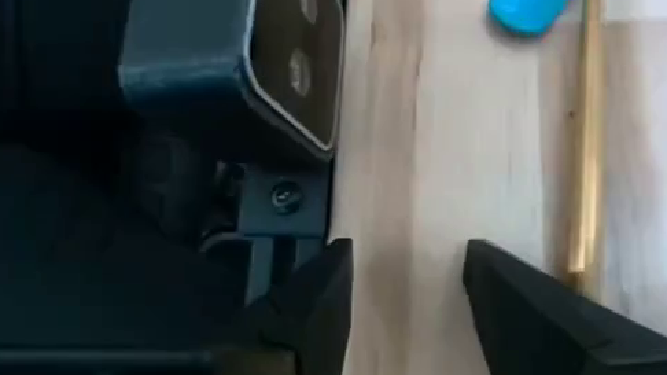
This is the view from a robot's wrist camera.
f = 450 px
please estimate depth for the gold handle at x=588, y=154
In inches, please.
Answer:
3.6in
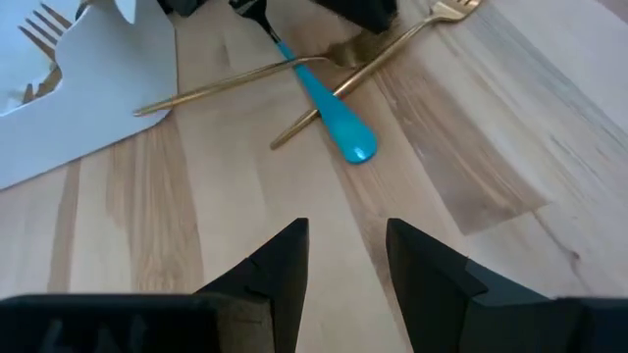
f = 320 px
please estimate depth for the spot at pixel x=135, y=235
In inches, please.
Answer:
7.7in
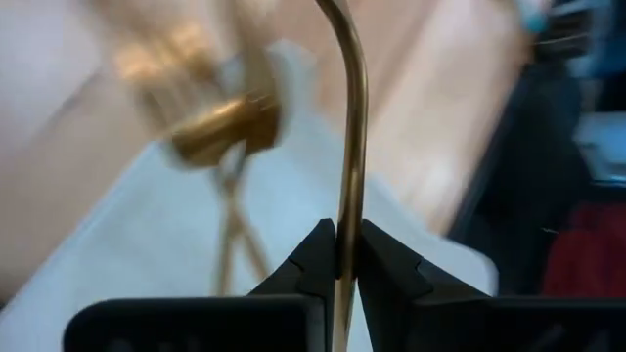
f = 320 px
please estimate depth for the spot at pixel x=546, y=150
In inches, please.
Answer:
15.0in
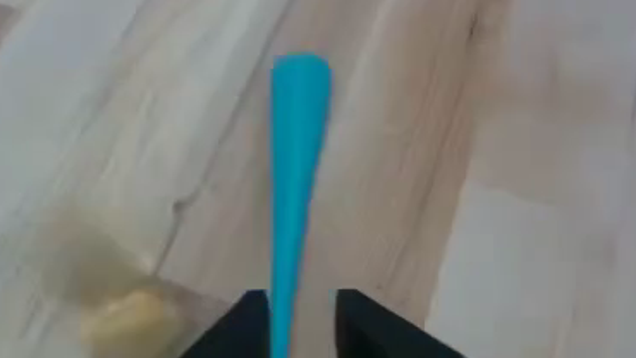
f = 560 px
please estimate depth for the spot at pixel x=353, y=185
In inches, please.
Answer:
6.8in
